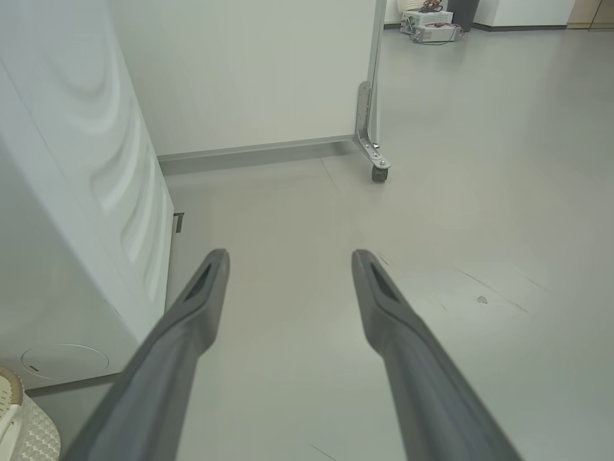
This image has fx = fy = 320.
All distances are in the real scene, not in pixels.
Q1. Please determine how far apart the spot at pixel (191, 119) and the spot at pixel (272, 148) are.
A1. 30 centimeters

Q2. Give me the depth of the spot at pixel (169, 17).
A2. 65 centimeters

Q3. Find the distance between the spot at pixel (169, 17) and the spot at pixel (295, 188).
A3. 50 centimeters

